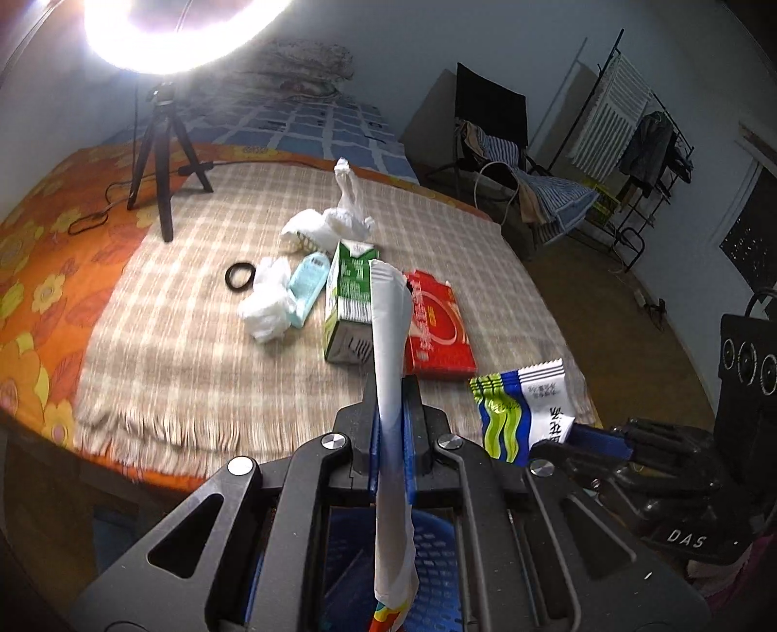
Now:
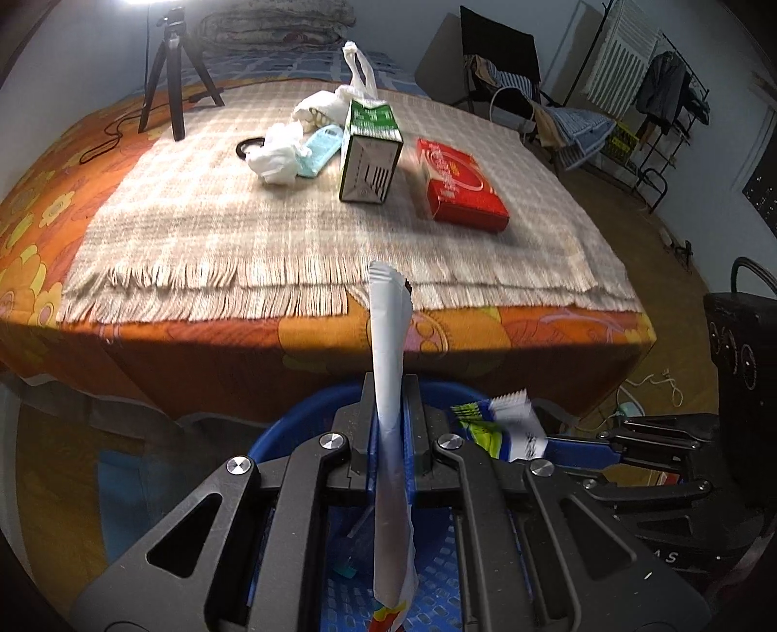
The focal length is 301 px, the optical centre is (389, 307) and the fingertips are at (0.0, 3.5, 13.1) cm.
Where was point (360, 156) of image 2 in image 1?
[345, 333]
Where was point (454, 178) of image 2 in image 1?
[430, 331]
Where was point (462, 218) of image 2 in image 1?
[433, 376]
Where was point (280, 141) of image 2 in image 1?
[270, 289]
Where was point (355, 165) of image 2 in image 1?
[340, 338]
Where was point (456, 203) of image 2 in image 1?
[429, 368]
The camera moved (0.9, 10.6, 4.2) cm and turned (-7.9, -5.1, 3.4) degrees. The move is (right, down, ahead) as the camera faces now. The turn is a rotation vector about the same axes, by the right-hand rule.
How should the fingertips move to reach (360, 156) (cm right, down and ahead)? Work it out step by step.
In image 1: (345, 333)
Lens distortion: too large to triangulate
Estimated depth ~ 21.1 cm
Right of the camera ~ -2.2 cm
Down from the camera ~ -11.7 cm
From the fingertips = (right, down, depth) - fingertips = (-2.2, -11.7, 21.1) - (0.0, 3.5, 13.1) = (-2.2, -15.2, 8.0) cm
Would closing now pinch that exact spot? no
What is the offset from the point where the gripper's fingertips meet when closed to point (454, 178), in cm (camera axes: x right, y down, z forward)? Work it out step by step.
In image 1: (430, 331)
Lens distortion: too large to triangulate
Estimated depth ~ 27.3 cm
Right of the camera ~ 6.5 cm
Down from the camera ~ -12.7 cm
From the fingertips = (right, down, depth) - fingertips = (6.5, -12.7, 27.3) - (0.0, 3.5, 13.1) = (6.5, -16.2, 14.2) cm
Would closing now pinch that exact spot? no
